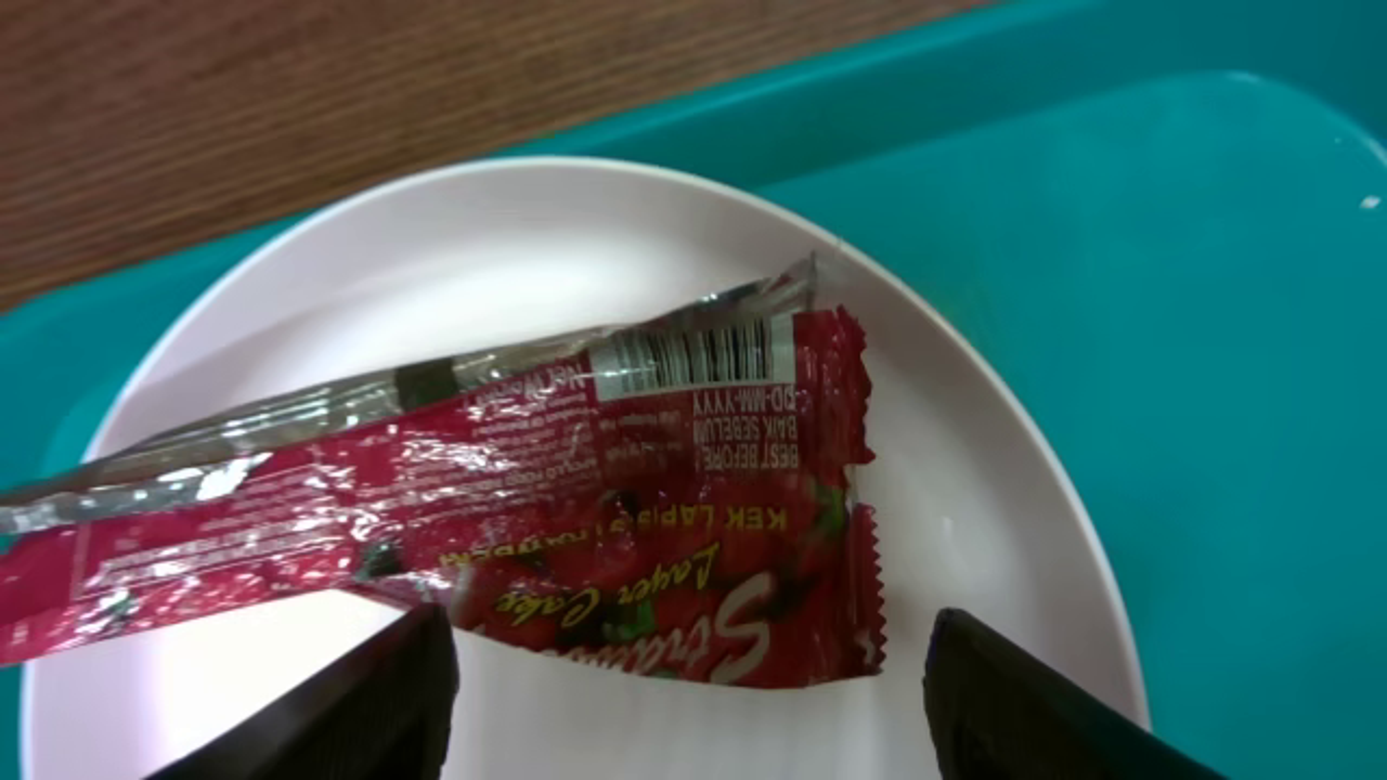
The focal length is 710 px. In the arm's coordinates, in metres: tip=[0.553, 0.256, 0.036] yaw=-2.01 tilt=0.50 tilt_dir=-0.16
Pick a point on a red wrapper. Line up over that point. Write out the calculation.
Red wrapper: at (614, 490)
Where the gripper would land: (701, 614)
Error right in the image ≈ -0.015 m
Error up in the image ≈ 0.020 m
Image right, in the arm's axes = (cos(yaw), sin(yaw)) = (cos(-2.01), sin(-2.01)) = (-0.425, -0.905)
Image up, in the arm's axes = (-sin(yaw), cos(yaw)) = (0.905, -0.425)
Move = error right * image right + error up * image up = -0.015 * (-0.425, -0.905) + 0.020 * (0.905, -0.425) = (0.024, 0.005) m
New position = tip + move = (0.553, 0.256) + (0.024, 0.005) = (0.577, 0.261) m
Distance to move = sqrt(0.024^2 + 0.005^2) = 0.025 m
Already lined up (within 0.02 m)? 0.025 >= 0.02, so no
